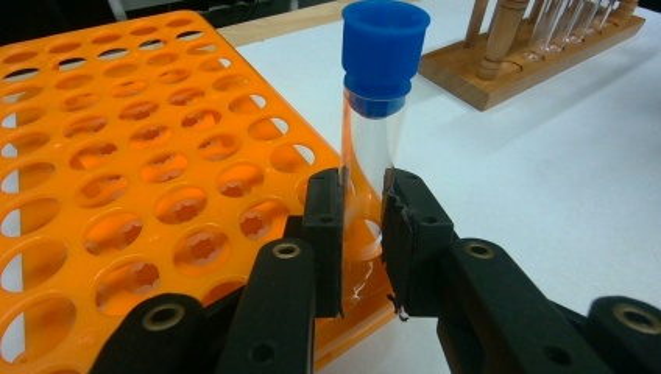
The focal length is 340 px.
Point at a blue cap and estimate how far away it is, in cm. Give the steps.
Position in the image: (387, 25)
Opposite edges: (342, 57), (418, 59)
Size in the image = √((418 − 342)² + (59 − 57)²) = 76 px
True size ≈ 1.3 cm
Distance from the camera = focal length × true size ÷ size in the image = 340 × 1.3 ÷ 76 = 5.8 cm
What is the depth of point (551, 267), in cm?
15.8
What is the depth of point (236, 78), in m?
0.179
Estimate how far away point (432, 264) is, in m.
0.075
